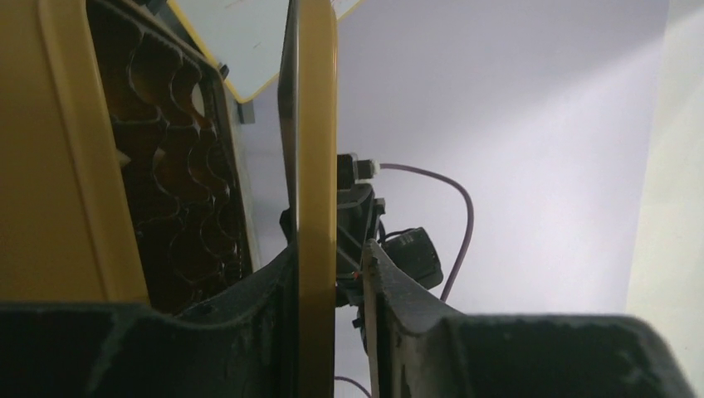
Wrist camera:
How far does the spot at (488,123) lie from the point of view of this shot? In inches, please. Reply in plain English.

Relative to the camera, the spot at (488,123) sits at a depth of 28.0 in.

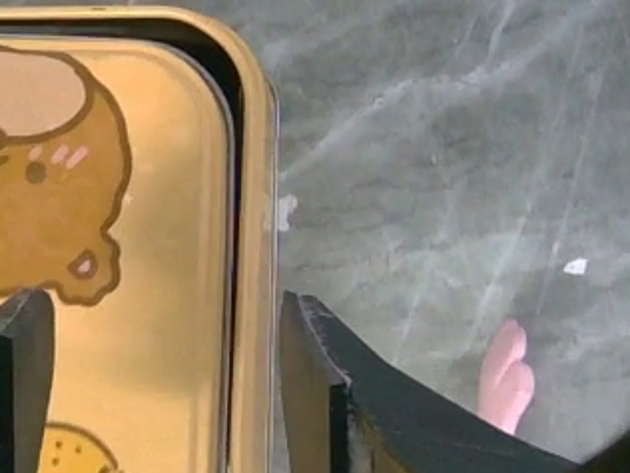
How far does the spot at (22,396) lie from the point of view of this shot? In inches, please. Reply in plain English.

Relative to the camera, the spot at (22,396) sits at a depth of 4.8 in.

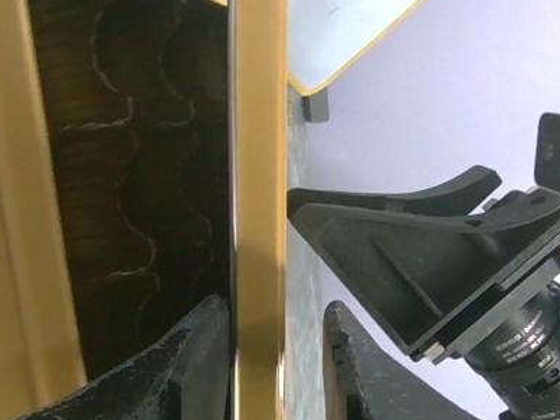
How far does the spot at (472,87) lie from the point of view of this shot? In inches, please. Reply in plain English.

Relative to the camera, the spot at (472,87) sits at a depth of 25.7 in.

